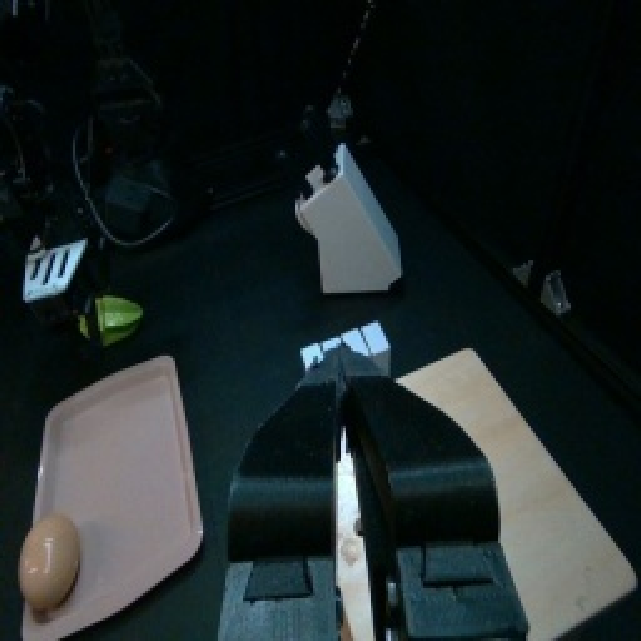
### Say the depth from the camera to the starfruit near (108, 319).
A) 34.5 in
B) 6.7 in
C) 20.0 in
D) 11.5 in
C

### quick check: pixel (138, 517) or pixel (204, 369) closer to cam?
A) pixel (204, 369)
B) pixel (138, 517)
B

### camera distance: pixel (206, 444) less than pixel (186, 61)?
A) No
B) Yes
B

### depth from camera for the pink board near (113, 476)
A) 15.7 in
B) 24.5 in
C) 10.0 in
A

